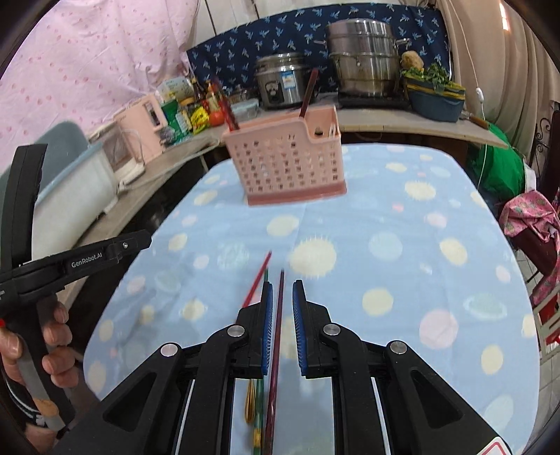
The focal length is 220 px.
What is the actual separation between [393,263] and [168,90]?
4.177 ft

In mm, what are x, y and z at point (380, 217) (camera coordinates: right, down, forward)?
(150, -26, 305)

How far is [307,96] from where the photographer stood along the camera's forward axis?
26.0cm

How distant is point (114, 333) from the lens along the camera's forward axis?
0.254m

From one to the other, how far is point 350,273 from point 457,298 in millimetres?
142

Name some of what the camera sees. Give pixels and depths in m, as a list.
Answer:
- red chopstick (257, 278): 0.281 m
- dark maroon chopstick (277, 336): 0.218 m
- green chopstick (259, 403): 0.165 m

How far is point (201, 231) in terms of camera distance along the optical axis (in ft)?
1.278

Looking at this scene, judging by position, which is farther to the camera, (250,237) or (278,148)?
(250,237)

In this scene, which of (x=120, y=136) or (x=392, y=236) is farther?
(x=120, y=136)

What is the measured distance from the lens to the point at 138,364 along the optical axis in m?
0.212

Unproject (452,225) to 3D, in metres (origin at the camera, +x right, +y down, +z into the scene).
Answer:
(0.261, -0.015, 0.255)

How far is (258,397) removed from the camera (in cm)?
17.0

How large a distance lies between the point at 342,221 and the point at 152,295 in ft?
1.070

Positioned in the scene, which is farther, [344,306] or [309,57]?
[309,57]

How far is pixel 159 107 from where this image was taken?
597 millimetres

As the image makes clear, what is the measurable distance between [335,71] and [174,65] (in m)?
0.910

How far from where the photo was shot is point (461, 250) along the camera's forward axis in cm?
22.2

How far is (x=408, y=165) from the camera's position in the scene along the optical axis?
15.59 inches
